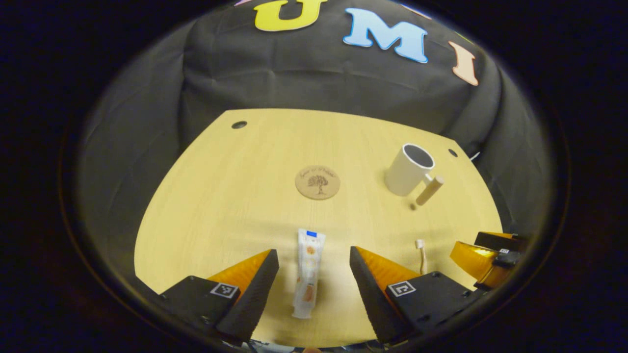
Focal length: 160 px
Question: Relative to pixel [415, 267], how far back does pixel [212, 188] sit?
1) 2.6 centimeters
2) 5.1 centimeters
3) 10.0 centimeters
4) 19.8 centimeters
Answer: 3

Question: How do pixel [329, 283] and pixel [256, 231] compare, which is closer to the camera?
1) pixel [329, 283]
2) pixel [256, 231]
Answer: 1

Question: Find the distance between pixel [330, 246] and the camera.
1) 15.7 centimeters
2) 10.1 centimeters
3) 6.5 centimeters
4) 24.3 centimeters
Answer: 4

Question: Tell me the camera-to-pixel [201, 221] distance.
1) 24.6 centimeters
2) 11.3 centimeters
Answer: 1

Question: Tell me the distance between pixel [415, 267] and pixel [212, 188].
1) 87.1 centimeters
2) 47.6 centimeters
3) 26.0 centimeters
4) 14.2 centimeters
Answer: 2

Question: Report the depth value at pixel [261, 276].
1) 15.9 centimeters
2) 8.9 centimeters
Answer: 2

